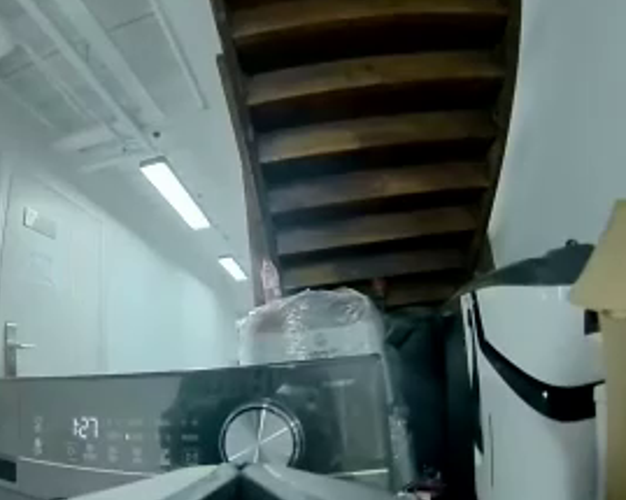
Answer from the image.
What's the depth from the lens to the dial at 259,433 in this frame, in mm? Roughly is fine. I'd say 243 millimetres.
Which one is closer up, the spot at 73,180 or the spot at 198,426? It's the spot at 198,426.
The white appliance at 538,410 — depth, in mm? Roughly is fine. Approximately 918 millimetres.
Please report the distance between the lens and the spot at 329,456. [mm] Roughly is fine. The spot at 329,456 sits about 246 millimetres away.
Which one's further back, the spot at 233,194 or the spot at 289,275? The spot at 233,194 is the farther one.
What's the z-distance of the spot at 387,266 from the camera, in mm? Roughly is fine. 2182 millimetres.
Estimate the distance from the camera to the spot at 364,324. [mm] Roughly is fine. Close to 1185 millimetres.
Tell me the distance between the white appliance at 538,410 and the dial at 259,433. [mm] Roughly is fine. Estimated: 1033 millimetres.
